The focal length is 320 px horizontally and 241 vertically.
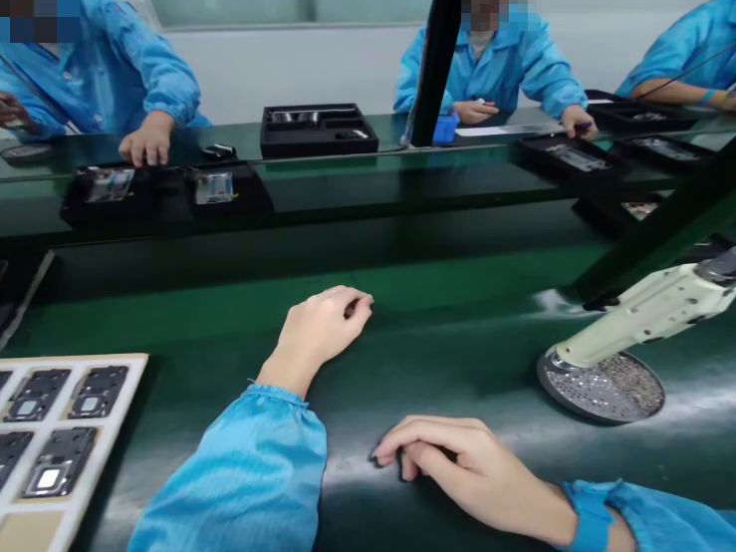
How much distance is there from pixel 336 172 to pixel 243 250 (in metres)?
0.480

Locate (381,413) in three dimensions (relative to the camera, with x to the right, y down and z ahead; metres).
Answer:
(0.014, 0.188, 0.316)

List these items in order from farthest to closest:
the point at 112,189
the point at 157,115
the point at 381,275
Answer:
the point at 157,115 > the point at 112,189 > the point at 381,275

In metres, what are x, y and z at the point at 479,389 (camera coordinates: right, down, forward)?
(0.122, 0.166, 0.347)

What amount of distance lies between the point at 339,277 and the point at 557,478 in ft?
1.258

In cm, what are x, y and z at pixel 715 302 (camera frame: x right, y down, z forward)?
(20.0, 2.2, 20.0)

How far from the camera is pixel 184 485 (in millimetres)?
202

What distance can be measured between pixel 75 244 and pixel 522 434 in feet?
2.428

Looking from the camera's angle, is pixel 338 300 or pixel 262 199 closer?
pixel 338 300

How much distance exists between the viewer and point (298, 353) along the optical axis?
0.314 m

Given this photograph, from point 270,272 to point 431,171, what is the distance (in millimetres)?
605

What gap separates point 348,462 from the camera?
0.274 m

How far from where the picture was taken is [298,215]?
642 mm

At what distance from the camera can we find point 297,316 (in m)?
0.357

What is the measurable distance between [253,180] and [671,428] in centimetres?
82.1

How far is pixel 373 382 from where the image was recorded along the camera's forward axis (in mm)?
341

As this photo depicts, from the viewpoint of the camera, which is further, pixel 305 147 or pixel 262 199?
pixel 305 147

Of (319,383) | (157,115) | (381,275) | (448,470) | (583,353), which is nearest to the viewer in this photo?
(448,470)

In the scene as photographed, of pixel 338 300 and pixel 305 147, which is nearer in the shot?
pixel 338 300

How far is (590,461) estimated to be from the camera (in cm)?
28.9

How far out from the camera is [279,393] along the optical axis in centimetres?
27.4

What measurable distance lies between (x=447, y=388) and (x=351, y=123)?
987 millimetres

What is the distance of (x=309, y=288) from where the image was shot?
0.461m
